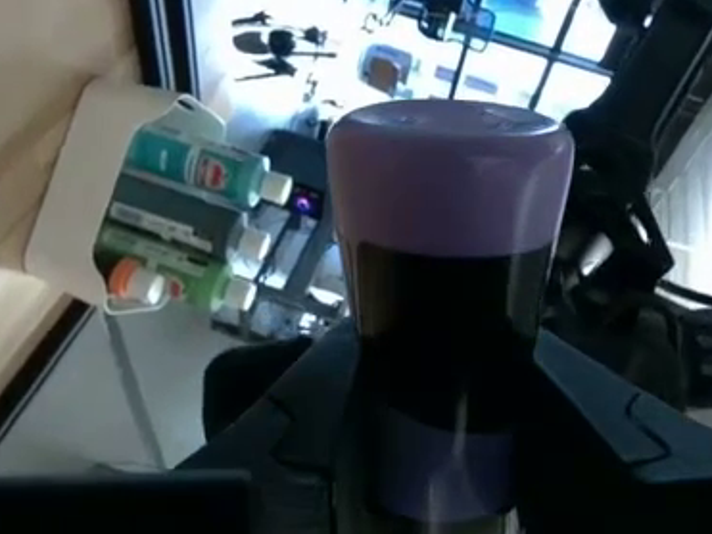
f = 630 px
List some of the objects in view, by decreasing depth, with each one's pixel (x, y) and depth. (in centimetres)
1. green bottle: [242, 177], 58.3 cm
2. green bottle: [202, 283], 57.5 cm
3. gray bottle: [219, 233], 57.2 cm
4. white plastic bin: [108, 114], 50.7 cm

